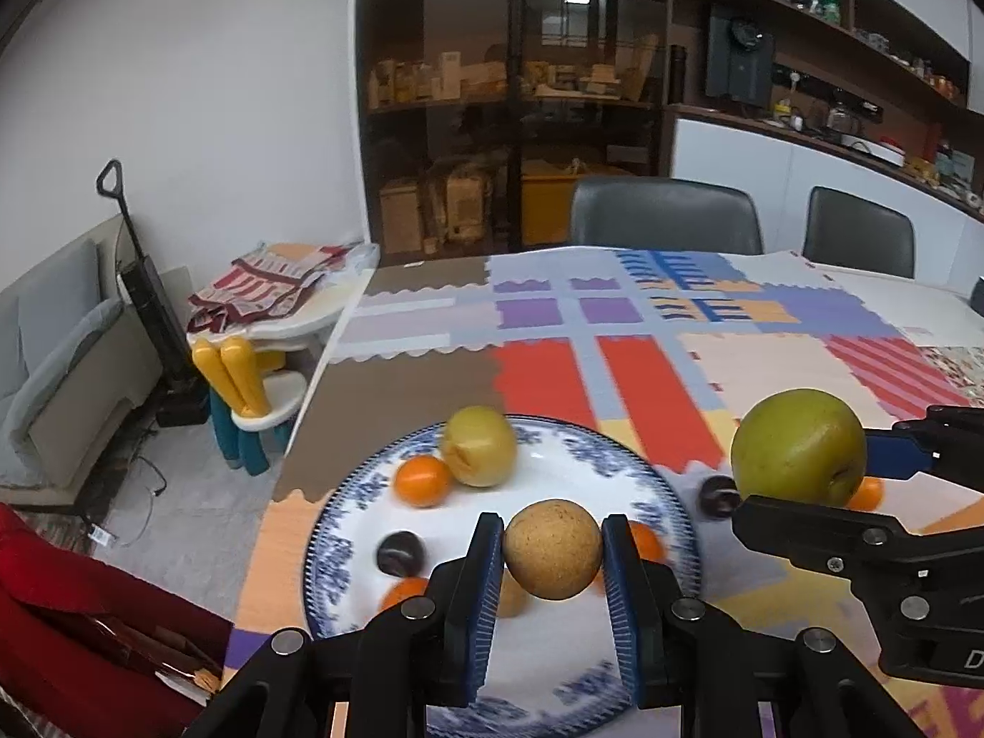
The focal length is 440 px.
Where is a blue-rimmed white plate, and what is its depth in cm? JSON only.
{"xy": [557, 473], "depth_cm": 28.2}
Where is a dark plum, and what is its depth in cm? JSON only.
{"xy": [719, 495], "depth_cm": 24.7}
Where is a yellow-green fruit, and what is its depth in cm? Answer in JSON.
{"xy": [480, 446], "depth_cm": 24.7}
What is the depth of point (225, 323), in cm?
93.4
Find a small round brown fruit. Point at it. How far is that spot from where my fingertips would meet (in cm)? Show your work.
Where the fingertips would meet: pixel (551, 530), depth ≈ 13.1 cm
Small round brown fruit: pixel (553, 549), depth ≈ 10.7 cm
Ahead = object depth - fingertip depth = 10.7 - 13.1 = -2.4 cm
Right of the fingertips ≈ 0.0 cm
Down from the fingertips ≈ -0.1 cm
Total distance = sqrt(ahead^2 + right^2 + down^2) = sqrt((-2.4)^2 + 0.0^2 + (-0.1)^2) = 2.4 cm
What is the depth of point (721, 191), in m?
0.684
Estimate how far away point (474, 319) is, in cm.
45.0
